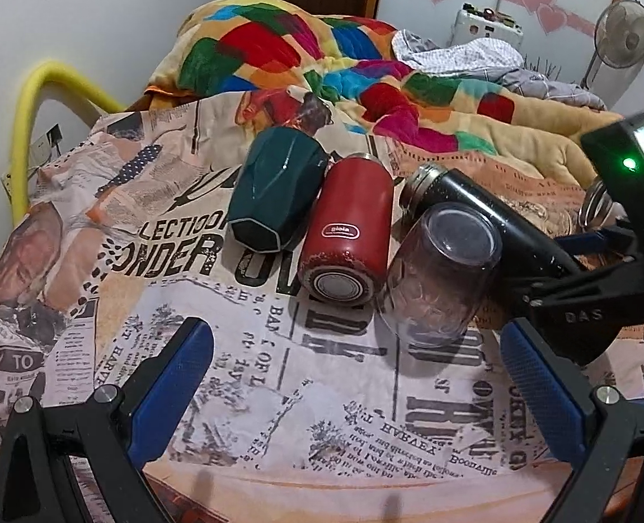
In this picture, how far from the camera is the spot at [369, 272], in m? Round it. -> 0.21m
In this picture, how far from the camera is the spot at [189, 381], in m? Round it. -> 0.10m
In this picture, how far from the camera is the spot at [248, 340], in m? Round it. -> 0.23m
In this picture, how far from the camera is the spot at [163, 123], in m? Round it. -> 0.56m
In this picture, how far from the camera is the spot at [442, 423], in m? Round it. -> 0.20m
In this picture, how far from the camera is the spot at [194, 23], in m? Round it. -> 0.69m
